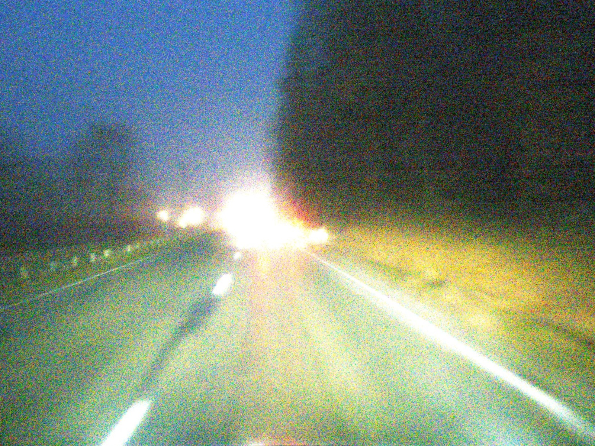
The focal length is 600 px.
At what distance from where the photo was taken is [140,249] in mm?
28199

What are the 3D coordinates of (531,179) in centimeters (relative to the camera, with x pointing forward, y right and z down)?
(1576, 612, -108)

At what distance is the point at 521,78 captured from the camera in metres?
15.9

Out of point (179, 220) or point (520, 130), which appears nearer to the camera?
point (520, 130)

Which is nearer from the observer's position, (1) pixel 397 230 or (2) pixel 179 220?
(1) pixel 397 230

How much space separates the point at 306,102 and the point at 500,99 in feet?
71.5

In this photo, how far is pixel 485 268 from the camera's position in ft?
43.9

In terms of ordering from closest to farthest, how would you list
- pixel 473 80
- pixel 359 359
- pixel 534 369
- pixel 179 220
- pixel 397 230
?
pixel 534 369 < pixel 359 359 < pixel 473 80 < pixel 397 230 < pixel 179 220

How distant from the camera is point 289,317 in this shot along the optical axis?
10.2 meters

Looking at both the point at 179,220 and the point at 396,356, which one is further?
the point at 179,220

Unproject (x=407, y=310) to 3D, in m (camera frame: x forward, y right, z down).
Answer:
(11.07, 2.01, 1.55)

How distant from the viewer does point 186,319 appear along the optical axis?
389 inches

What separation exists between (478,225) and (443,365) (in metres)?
12.7

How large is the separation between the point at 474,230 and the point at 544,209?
364 cm

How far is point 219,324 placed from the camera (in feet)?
31.1

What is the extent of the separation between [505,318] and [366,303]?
378 centimetres

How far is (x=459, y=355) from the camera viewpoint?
775cm

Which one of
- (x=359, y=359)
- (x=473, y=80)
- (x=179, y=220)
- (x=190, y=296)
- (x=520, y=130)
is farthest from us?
(x=179, y=220)

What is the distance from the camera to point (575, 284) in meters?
9.79

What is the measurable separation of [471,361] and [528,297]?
11.4ft

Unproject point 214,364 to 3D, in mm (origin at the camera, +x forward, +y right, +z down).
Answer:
(6891, -948, 1550)

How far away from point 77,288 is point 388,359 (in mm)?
10152

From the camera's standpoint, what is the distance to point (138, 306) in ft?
37.2
